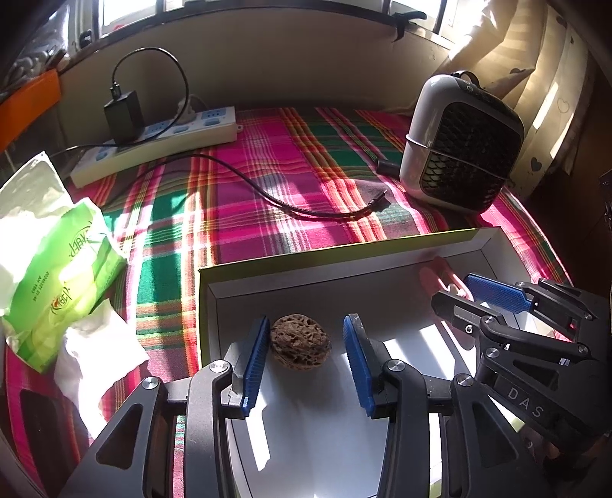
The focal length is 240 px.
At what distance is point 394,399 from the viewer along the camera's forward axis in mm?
64

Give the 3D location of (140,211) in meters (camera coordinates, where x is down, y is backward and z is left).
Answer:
(-0.046, -0.181, 0.157)

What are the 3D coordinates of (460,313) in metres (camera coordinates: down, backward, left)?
(0.031, -0.115, -0.091)

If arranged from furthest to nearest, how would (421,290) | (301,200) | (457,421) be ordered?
(301,200) → (421,290) → (457,421)

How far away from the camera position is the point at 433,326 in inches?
5.54

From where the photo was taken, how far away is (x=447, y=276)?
0.474 feet

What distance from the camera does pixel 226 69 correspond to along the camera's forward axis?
0.297 meters

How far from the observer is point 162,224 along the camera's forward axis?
172mm

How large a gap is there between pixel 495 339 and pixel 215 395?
12.3 centimetres

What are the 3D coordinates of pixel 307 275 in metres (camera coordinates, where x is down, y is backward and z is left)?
(0.009, -0.142, -0.001)

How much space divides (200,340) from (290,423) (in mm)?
65

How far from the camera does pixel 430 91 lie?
135 mm

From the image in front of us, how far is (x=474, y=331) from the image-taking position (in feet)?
0.336

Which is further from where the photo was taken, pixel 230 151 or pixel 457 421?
pixel 230 151

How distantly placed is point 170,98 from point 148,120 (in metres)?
0.062

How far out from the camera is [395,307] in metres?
0.147

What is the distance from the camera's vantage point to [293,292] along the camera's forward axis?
14.7 cm

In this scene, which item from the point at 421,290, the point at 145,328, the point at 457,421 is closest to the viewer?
the point at 457,421

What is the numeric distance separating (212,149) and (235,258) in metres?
0.166

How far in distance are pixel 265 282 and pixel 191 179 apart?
0.150 metres

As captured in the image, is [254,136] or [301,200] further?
[254,136]

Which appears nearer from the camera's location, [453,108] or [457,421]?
[457,421]
